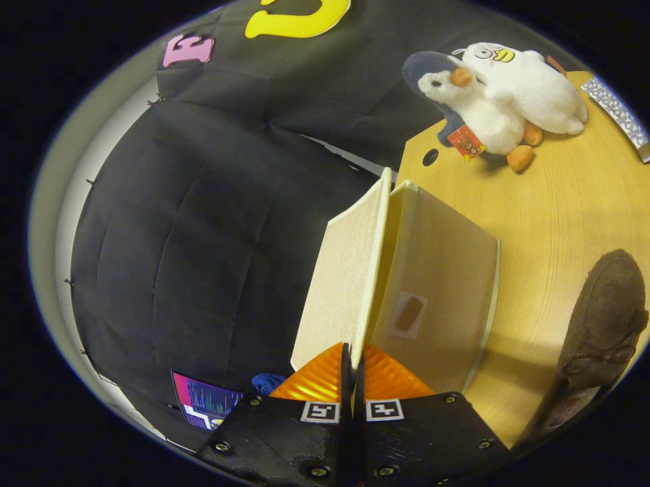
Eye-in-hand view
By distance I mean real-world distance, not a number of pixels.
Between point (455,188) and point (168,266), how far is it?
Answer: About 97.0 centimeters.
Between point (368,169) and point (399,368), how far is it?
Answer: About 105.6 centimeters.
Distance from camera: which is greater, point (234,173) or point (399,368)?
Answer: Point (234,173).
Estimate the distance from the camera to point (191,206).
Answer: About 75.3 centimeters.
